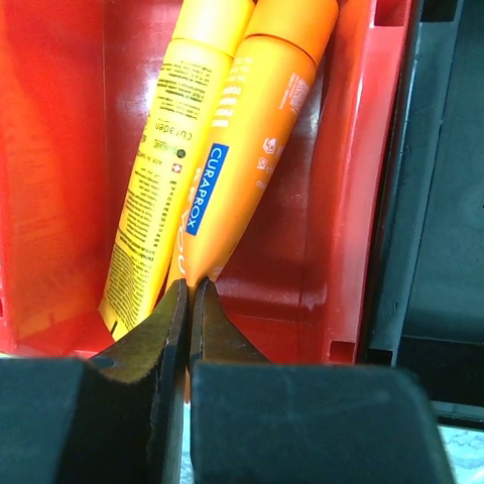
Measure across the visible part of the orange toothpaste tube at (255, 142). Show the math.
True size ≈ 2.5 cm
Endpoints: (211, 127), (281, 152)
Size in pixels = √((281 - 211)² + (152 - 127)²) = 74 px
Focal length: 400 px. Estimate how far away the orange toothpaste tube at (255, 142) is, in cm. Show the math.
Distance from the camera = focal length · true size / size in pixels = 400 · 2.5 / 74 = 13.5 cm
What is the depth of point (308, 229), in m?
0.17
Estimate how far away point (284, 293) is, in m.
0.19
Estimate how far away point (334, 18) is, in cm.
13.0
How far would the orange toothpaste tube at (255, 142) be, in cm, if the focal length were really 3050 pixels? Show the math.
Distance from the camera = focal length · true size / size in pixels = 3050 · 2.5 / 74 = 103.0 cm
